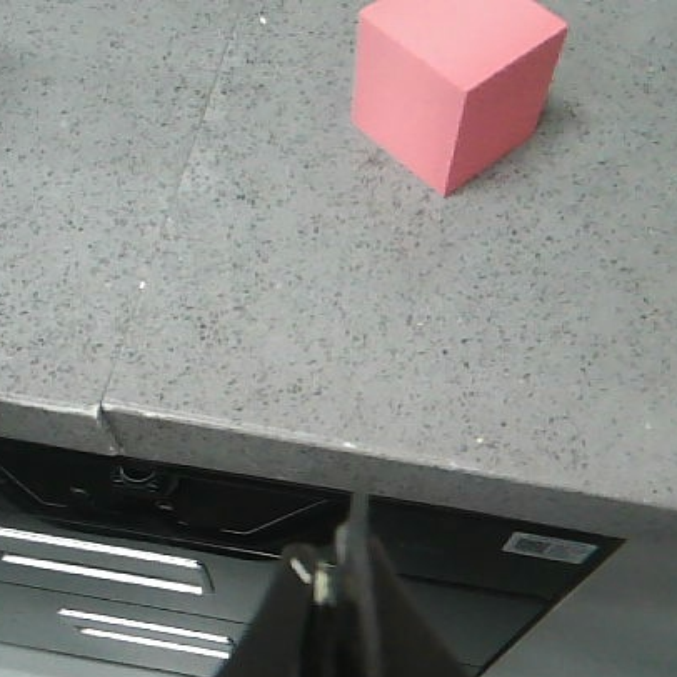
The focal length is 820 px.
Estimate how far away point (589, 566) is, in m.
0.42
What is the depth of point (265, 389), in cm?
31.9
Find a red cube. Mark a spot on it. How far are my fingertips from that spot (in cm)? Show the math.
Where the fingertips would meet: at (339, 606), depth ≈ 11.7 cm
Red cube: at (454, 74), depth ≈ 32.0 cm
Ahead = object depth - fingertip depth = 32.0 - 11.7 = 20.3 cm
Right of the fingertips ≈ 5.0 cm
Down from the fingertips ≈ -15.1 cm
Total distance = sqrt(ahead^2 + right^2 + down^2) = sqrt(20.3^2 + 5.0^2 + (-15.1)^2) = 25.8 cm
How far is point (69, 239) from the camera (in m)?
0.35
